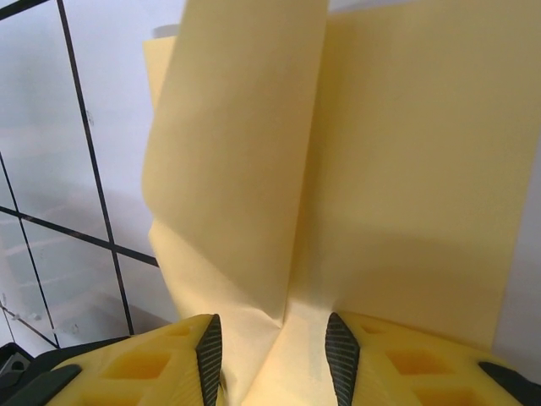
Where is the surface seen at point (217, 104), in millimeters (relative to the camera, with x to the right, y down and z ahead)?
(-14, -27, 89)

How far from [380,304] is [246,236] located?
4.1 centimetres

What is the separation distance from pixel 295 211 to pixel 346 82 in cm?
3.3

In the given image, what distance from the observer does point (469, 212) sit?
66mm

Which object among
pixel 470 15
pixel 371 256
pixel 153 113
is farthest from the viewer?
pixel 153 113

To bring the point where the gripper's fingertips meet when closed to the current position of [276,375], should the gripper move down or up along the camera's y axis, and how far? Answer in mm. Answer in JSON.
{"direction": "down", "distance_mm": 22}

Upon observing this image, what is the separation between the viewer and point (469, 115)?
6.1 centimetres

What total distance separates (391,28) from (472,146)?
2.7 centimetres

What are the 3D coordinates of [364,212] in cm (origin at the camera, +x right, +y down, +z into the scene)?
(2.2, 0.1, 7.8)

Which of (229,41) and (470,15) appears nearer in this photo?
(470,15)

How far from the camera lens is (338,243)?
0.084 metres

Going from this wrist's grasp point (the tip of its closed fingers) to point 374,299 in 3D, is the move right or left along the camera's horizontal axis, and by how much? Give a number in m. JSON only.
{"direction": "right", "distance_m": 0.024}

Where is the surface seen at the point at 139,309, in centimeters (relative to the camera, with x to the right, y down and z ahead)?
(-6.0, 4.7, 15.2)

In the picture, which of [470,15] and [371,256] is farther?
[371,256]

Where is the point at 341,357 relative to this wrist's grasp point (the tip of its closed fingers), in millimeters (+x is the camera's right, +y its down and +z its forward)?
(16, 4, -9)

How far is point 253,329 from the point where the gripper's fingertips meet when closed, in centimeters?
1.8

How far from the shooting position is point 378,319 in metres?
0.083

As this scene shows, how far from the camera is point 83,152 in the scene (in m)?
0.139

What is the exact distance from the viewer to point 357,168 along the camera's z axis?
7.6 cm

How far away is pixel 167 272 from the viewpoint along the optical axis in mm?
122

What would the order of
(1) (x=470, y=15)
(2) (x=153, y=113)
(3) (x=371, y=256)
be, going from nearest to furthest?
(1) (x=470, y=15) → (3) (x=371, y=256) → (2) (x=153, y=113)

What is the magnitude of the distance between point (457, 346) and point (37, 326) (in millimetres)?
283

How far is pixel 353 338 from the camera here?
75mm

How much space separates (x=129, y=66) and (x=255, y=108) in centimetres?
5.3

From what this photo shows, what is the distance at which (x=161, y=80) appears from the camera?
0.100m

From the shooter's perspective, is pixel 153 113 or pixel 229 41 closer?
pixel 229 41

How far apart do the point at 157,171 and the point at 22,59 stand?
3.71 inches
